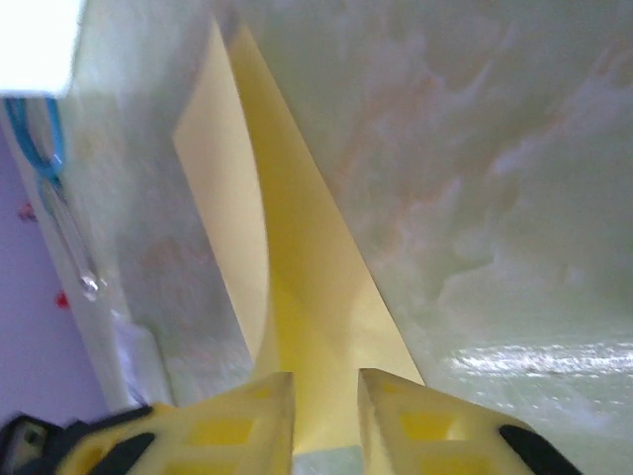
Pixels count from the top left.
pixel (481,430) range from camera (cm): 6.3
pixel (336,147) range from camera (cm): 15.2
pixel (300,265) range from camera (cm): 18.5
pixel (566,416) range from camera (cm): 11.7
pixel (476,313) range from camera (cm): 12.9
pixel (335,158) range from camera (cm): 15.4
